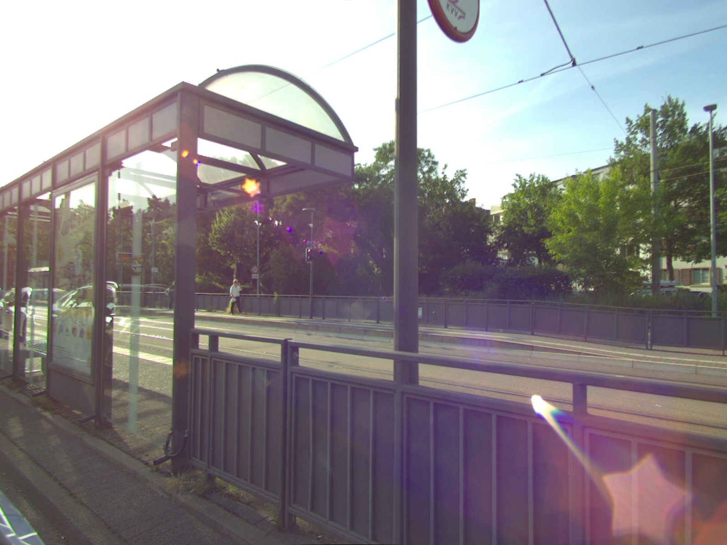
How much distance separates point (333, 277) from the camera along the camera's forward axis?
33.4 m

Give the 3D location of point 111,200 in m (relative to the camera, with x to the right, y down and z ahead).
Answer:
(-2.22, -0.61, 3.92)

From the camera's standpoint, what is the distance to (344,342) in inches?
523

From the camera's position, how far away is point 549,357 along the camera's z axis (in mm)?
10129

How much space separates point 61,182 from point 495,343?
9353mm

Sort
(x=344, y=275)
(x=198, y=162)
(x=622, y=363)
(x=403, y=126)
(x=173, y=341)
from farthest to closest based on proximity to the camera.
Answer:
(x=344, y=275) > (x=173, y=341) > (x=622, y=363) > (x=198, y=162) > (x=403, y=126)

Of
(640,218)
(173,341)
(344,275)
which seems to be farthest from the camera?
(344,275)

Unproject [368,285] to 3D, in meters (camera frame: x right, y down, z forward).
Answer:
(0.37, 0.95, 32.46)

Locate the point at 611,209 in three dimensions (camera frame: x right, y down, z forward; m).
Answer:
(11.82, -2.94, 21.97)

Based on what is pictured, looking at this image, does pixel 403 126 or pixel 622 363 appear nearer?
pixel 403 126

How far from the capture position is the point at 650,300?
20844 millimetres

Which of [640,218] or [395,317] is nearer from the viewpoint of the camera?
[395,317]

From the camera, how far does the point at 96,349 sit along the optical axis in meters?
8.74

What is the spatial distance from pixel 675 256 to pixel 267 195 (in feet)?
136

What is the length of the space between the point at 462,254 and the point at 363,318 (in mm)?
16643

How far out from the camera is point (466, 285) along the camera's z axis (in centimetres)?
2707

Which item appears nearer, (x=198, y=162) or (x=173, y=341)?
(x=198, y=162)

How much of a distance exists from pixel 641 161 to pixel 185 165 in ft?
131

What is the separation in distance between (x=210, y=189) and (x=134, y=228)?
275 centimetres

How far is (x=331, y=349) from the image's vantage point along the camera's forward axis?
38.3 ft

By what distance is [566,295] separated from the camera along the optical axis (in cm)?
2401

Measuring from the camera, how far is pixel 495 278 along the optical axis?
24687mm

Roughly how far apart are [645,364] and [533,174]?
26.1m
